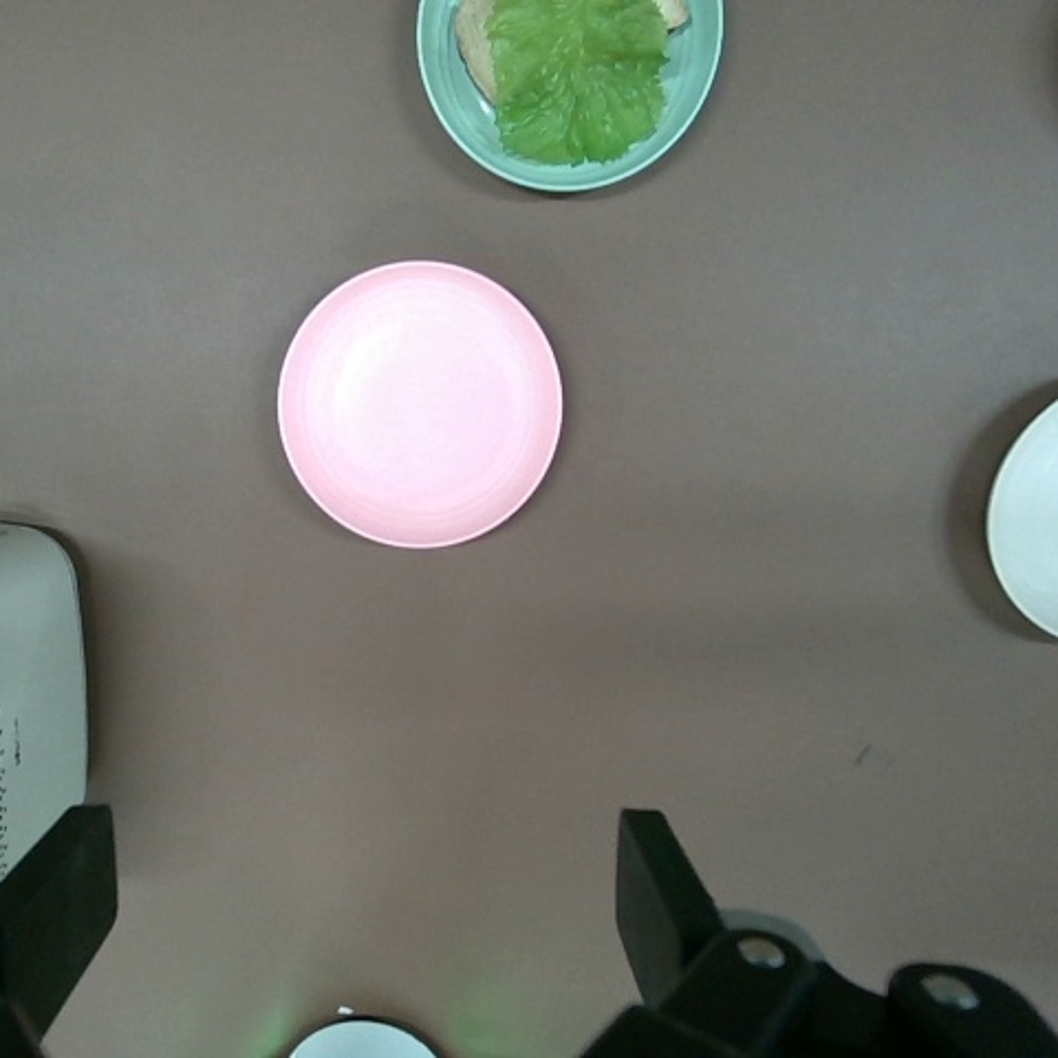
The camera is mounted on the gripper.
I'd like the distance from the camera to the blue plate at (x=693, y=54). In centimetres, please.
56.5 cm
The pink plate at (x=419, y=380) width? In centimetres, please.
20.1 cm
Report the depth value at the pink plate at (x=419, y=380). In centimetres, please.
61.5 cm
